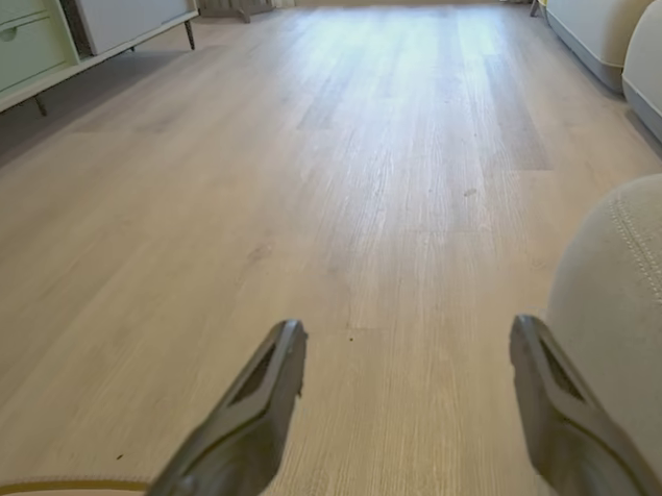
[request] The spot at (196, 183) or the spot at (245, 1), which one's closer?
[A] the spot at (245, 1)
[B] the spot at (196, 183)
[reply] B
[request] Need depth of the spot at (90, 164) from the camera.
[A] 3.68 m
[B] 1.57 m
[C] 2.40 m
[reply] B
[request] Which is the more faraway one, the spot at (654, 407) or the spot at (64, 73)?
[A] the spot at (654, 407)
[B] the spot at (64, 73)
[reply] B
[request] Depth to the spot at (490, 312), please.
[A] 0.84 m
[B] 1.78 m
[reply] A
